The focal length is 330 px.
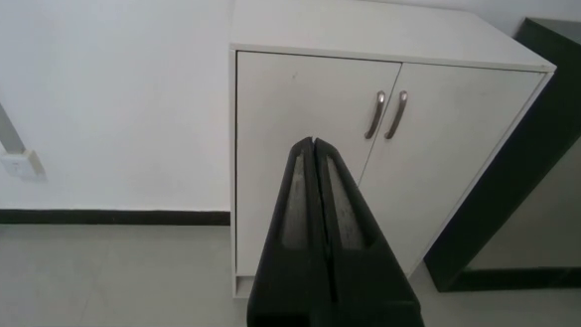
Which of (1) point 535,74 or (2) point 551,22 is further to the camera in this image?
(2) point 551,22

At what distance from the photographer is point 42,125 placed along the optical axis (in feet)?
2.726

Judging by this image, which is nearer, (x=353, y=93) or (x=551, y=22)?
(x=353, y=93)

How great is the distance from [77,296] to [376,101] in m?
0.977

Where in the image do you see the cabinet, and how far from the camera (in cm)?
(308, 109), 52.5 cm

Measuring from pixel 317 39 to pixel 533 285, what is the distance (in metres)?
1.204

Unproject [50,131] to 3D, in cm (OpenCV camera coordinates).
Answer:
(-62.8, -8.3, 84.4)

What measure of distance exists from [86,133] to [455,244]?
1.082 metres

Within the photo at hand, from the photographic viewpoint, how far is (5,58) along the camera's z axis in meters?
0.714

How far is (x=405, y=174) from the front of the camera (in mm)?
659

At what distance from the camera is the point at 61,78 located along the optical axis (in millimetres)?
752

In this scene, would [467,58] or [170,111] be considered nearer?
[467,58]

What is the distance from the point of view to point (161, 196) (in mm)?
1030

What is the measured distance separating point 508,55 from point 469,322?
34.08 inches

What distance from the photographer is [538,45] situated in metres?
0.718

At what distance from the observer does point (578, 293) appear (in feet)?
3.797

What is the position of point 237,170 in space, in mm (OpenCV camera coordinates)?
(-94, 12, 587)

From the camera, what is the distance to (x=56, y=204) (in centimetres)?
101.6
